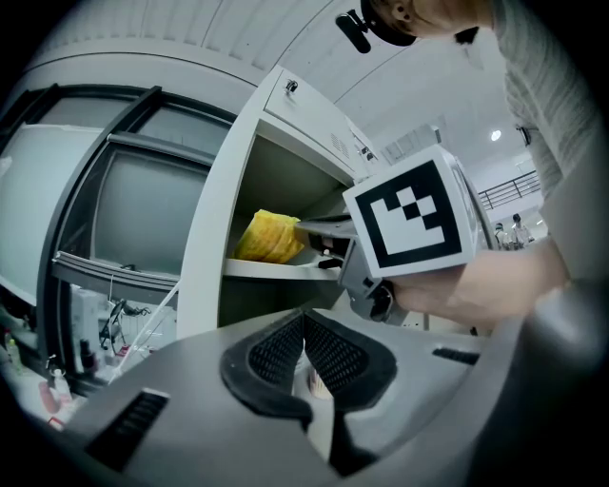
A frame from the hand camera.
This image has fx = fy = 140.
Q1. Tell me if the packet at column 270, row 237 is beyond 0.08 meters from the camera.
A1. yes

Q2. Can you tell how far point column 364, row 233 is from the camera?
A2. 0.088 meters

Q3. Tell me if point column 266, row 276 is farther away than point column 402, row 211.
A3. yes

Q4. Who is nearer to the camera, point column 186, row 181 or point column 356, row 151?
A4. point column 356, row 151

